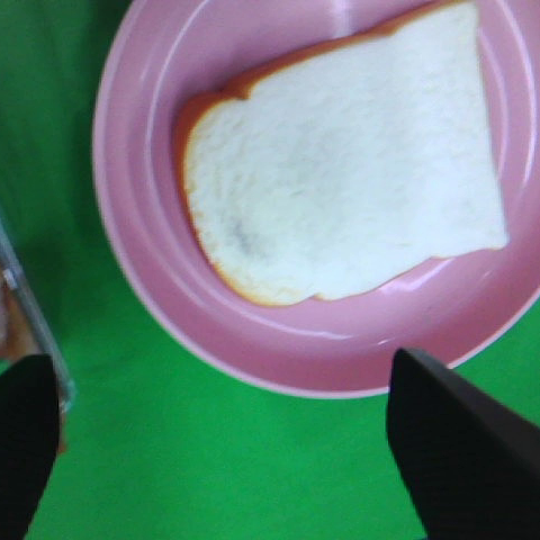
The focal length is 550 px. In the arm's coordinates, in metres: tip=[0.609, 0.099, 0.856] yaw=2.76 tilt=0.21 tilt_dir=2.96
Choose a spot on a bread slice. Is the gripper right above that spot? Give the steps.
Bread slice: at (348, 191)
Spot straight below the gripper: (161, 237)
Offset right in the picture ≈ 0.074 m
Offset up in the picture ≈ 0.019 m
Picture right, in the arm's axes = (cos(yaw), sin(yaw)) = (cos(2.76), sin(2.76)) = (-0.928, 0.372)
Picture up, in the arm's axes = (-sin(yaw), cos(yaw)) = (-0.372, -0.928)
Move = offset right × picture right + offset up × picture up = 0.074 × (-0.928, 0.372) + 0.019 × (-0.372, -0.928) = (-0.076, 0.010) m
Goal = tip + move = (0.609, 0.099) + (-0.076, 0.010) = (0.533, 0.109) m
Length of the move = √((-0.076)² + 0.010²) = 0.077 m
Lined up (within 0.02 m)? 0.077 ≥ 0.02, so no
